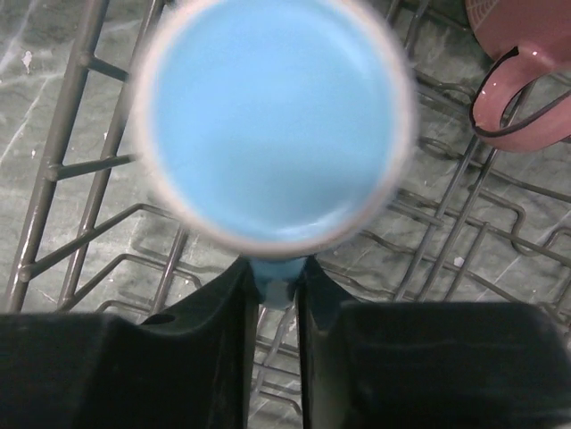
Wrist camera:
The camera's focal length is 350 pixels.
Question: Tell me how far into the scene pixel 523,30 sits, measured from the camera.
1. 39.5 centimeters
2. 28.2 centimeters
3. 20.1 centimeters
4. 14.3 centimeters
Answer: 4

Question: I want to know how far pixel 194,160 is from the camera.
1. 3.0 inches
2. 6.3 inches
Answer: 1

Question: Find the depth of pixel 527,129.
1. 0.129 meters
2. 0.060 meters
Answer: 1

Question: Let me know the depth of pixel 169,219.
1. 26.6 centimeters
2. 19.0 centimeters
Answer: 2

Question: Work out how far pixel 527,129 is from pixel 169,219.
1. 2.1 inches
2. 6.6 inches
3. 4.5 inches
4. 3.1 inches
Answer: 2

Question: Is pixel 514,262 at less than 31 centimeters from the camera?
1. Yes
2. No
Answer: 1

